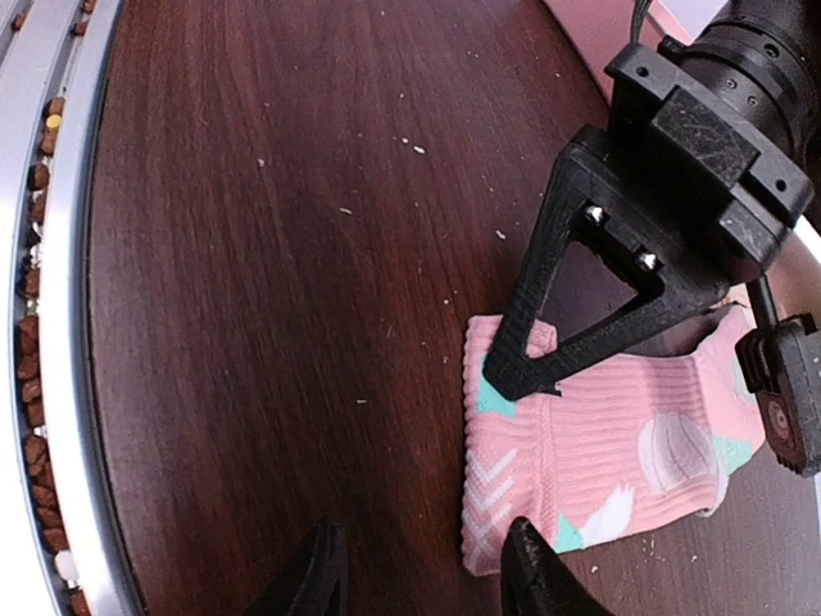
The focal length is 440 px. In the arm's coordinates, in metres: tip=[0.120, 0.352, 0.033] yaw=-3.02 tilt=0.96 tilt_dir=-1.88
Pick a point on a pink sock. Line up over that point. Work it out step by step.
Pink sock: pixel (643, 439)
Going straight down, the gripper lands at: (374, 529)
Offset right in the picture ~ 0.127 m
Offset up in the picture ~ 0.026 m
Picture right, in the arm's axes = (cos(yaw), sin(yaw)) = (cos(-3.02), sin(-3.02)) = (-0.993, -0.121)
Picture up, in the arm's axes = (-sin(yaw), cos(yaw)) = (0.121, -0.993)
Move = offset right * picture right + offset up * picture up = 0.127 * (-0.993, -0.121) + 0.026 * (0.121, -0.993) = (-0.123, -0.041) m
Goal = tip + move = (0.120, 0.352) + (-0.123, -0.041) = (-0.003, 0.311) m
Distance to move = sqrt((-0.123)**2 + (-0.041)**2) = 0.130 m
Lined up before moving (within 0.02 m)? 0.130 >= 0.02, so no
